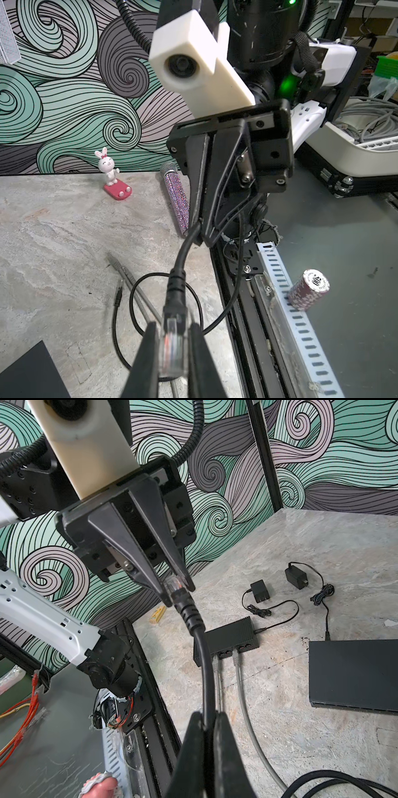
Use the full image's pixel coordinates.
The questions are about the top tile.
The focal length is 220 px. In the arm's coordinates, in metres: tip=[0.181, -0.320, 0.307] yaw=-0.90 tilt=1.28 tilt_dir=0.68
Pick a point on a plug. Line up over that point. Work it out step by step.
Plug: pixel (171, 347)
Where the gripper would land: (167, 333)
Offset right in the picture ≈ 0.001 m
Offset up in the picture ≈ -0.006 m
Picture right, in the arm's axes = (cos(yaw), sin(yaw)) = (cos(-0.90), sin(-0.90)) = (0.622, -0.783)
Picture up, in the arm's axes = (-sin(yaw), cos(yaw)) = (0.783, 0.622)
Move = offset right × picture right + offset up × picture up = 0.001 × (0.622, -0.783) + (-0.006) × (0.783, 0.622) = (-0.004, -0.005) m
Target = tip + move = (0.181, -0.320) + (-0.004, -0.005) = (0.177, -0.325) m
Length of the move = √((-0.004)² + (-0.005)²) = 0.006 m
Lined up already (within 0.02 m)? 0.006 < 0.02, so yes
